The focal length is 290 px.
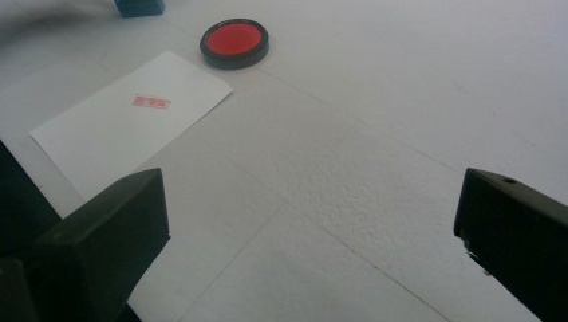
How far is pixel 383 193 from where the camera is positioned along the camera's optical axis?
0.197m

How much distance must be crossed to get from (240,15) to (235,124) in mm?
167

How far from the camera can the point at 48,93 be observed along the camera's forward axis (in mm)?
279

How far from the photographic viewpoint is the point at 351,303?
16.0 centimetres

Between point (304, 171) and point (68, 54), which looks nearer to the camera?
point (304, 171)

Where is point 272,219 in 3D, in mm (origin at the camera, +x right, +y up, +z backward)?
(-7, -39, -192)

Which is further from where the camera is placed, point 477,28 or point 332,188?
point 477,28

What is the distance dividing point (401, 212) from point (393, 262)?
0.033m

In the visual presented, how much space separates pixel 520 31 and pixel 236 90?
28.5cm

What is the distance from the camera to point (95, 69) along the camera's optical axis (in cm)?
29.7

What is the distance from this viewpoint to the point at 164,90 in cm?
27.1

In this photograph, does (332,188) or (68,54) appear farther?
(68,54)

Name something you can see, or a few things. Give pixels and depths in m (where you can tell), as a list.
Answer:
- blue stamp (139, 6)
- paper (126, 126): 0.248 m

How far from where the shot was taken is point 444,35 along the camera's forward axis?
29.1 cm

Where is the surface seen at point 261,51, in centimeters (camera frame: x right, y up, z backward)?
(-2.1, 10.5, -28.1)

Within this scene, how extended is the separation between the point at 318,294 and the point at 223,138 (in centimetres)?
13.5

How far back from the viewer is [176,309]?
0.165m

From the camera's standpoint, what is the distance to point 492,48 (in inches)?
10.80
